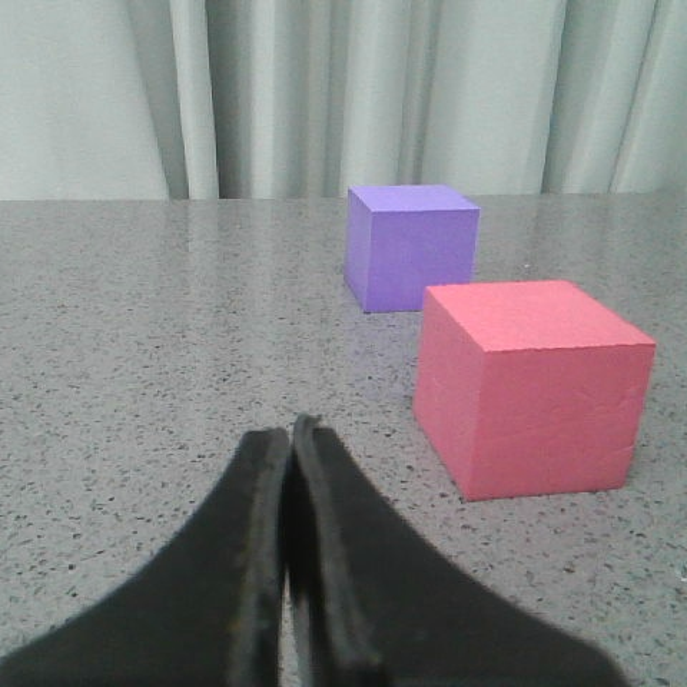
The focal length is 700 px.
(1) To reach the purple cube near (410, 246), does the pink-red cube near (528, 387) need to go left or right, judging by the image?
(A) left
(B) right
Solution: A
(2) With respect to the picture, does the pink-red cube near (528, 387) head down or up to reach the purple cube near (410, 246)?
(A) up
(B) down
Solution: A
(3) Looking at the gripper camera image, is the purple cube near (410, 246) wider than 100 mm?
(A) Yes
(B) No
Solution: B
